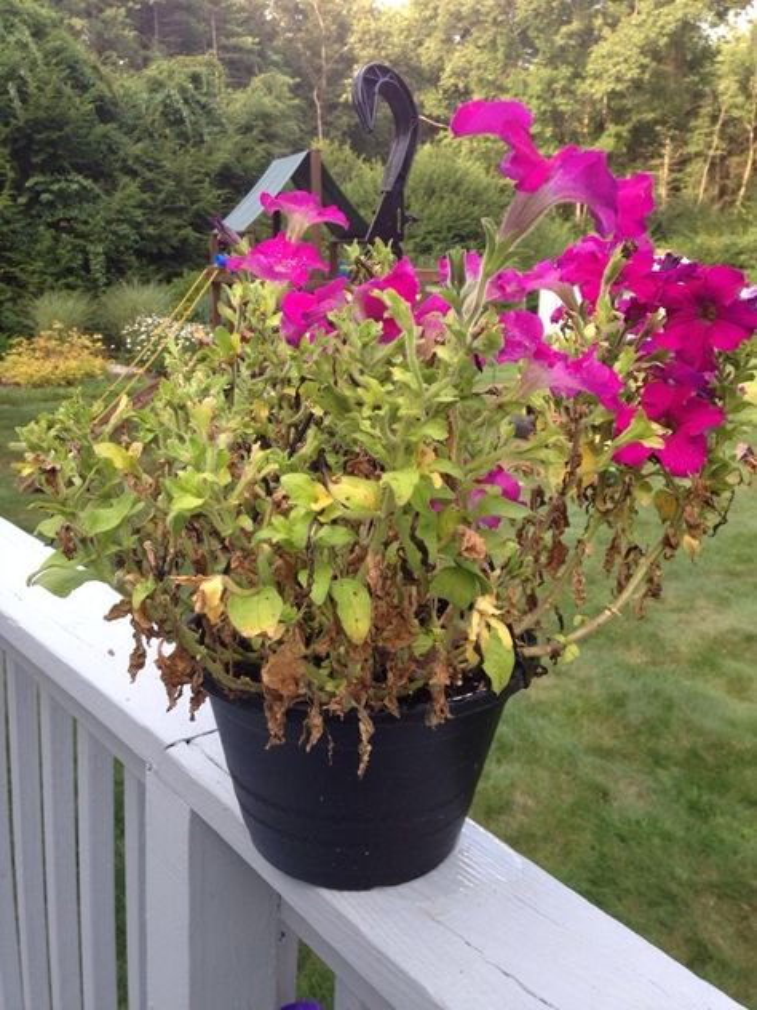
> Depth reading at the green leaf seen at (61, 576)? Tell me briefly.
Approximately 41.6 inches.
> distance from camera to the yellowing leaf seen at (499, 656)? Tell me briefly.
About 38.4 inches from the camera.
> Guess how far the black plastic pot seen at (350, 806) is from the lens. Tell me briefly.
Approximately 41.7 inches.
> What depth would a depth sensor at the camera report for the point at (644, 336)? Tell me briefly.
About 41.8 inches from the camera.
